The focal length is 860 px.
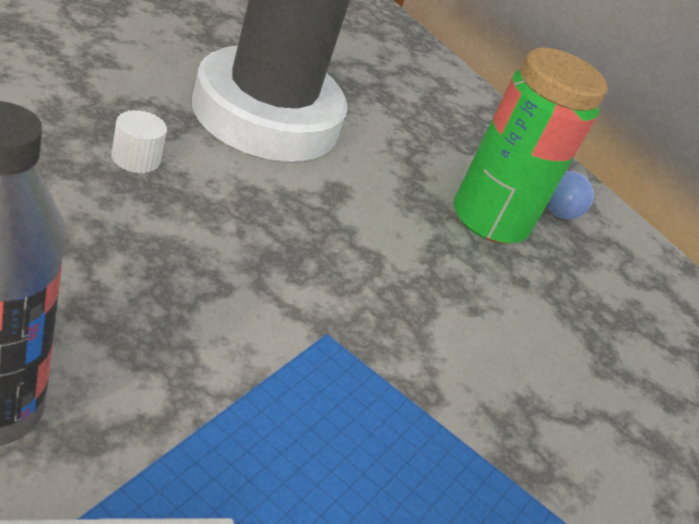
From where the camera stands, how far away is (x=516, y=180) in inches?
24.43

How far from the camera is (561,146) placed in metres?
0.602

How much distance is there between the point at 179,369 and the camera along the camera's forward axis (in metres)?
0.477

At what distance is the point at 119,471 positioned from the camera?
41.9 centimetres

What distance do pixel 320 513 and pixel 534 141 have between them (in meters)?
0.305

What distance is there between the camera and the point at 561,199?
0.695 meters

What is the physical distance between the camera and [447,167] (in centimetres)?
72.6

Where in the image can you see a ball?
[571, 197]

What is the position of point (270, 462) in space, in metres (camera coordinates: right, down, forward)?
(-0.041, 0.105, 0.448)

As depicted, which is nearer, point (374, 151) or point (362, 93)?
point (374, 151)

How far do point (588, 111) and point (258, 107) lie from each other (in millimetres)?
238

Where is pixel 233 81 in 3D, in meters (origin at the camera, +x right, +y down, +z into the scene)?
(-0.089, -0.139, 0.656)

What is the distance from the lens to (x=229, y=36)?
30.80 inches

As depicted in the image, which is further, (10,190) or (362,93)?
(362,93)

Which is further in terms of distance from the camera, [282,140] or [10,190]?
[282,140]

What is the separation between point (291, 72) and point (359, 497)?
1.059ft

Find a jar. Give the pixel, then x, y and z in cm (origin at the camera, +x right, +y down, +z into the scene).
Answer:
[529,144], at (12.6, -8.3, 60.2)

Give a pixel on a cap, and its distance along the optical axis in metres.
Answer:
[139,141], 0.578 metres

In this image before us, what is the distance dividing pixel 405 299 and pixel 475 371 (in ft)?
0.229

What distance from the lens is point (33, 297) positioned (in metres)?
0.355
